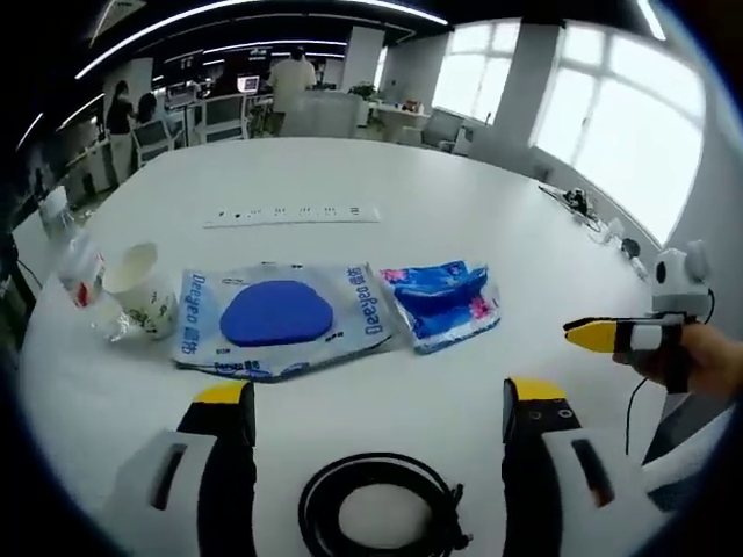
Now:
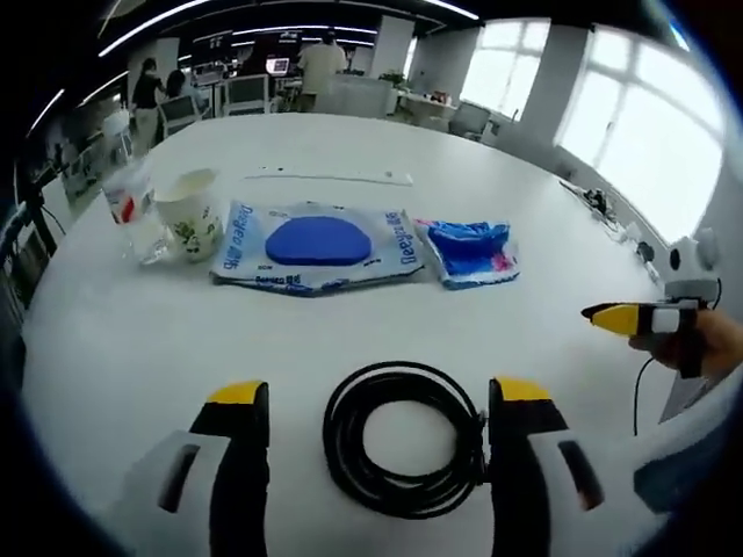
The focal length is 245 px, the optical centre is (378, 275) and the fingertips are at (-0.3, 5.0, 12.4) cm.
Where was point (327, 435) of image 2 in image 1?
[304, 524]
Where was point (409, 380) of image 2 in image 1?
[380, 467]
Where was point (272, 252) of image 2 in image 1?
[228, 333]
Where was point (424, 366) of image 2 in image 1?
[394, 454]
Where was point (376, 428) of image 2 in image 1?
[352, 511]
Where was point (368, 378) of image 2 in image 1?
[340, 469]
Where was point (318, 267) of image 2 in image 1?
[278, 347]
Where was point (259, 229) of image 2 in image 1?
[214, 302]
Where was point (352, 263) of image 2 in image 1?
[313, 339]
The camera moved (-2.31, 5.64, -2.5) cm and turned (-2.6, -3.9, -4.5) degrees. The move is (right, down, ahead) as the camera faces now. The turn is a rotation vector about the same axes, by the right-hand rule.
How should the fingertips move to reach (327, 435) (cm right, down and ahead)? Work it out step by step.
In image 1: (304, 524)
Lens distortion: too large to triangulate
Estimated depth: about 12.9 cm
Right of the camera: about -3.3 cm
Down from the camera: about 10.1 cm
From the fingertips = (right, down, depth) - fingertips = (-3.3, 10.1, 12.9) - (-0.3, 5.0, 12.4) = (-3.0, 5.1, 0.5) cm
If I closed now, would that point be between the fingertips? no
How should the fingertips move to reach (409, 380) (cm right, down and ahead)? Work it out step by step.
In image 1: (380, 467)
Lens distortion: too large to triangulate
Estimated depth: about 16.8 cm
Right of the camera: about 2.2 cm
Down from the camera: about 7.7 cm
From the fingertips = (right, down, depth) - fingertips = (2.2, 7.7, 16.8) - (-0.3, 5.0, 12.4) = (2.5, 2.7, 4.4) cm
If I closed now, would that point be between the fingertips? no
